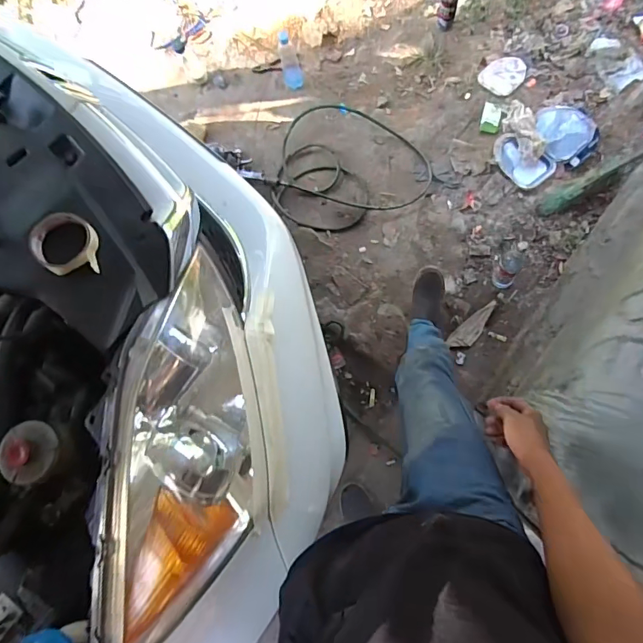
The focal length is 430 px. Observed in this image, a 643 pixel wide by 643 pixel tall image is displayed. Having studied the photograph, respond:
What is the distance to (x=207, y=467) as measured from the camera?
0.670 m

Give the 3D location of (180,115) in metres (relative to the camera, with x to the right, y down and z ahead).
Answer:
(-0.579, -0.859, 1.801)

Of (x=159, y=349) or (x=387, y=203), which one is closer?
(x=159, y=349)

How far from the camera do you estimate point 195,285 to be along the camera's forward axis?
0.809m

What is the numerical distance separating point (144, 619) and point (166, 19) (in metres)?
2.043

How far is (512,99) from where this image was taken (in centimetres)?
156.4

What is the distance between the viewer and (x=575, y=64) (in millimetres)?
1558

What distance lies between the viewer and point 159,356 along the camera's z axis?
68.3 centimetres

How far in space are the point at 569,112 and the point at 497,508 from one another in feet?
5.088

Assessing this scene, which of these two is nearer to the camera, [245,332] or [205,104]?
[245,332]

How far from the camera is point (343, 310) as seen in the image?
1.525 metres

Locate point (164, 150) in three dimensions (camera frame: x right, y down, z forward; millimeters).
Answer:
(-335, -370, 939)

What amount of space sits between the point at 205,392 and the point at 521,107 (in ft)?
5.083

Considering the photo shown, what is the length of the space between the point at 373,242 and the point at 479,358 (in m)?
0.560

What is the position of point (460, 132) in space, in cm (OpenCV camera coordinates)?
(53.4, -72.3, 158.0)

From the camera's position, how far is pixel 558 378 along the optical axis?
0.974 metres

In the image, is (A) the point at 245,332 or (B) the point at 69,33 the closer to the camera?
(A) the point at 245,332

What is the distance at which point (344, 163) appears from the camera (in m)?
1.625

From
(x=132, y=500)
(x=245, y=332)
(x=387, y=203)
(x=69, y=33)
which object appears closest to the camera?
(x=132, y=500)

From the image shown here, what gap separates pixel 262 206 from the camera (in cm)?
96.8

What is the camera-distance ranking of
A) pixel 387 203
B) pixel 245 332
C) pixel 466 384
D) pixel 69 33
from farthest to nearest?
1. pixel 69 33
2. pixel 387 203
3. pixel 466 384
4. pixel 245 332

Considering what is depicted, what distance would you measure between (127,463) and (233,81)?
5.207 ft

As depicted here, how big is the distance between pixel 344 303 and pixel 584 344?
0.782m
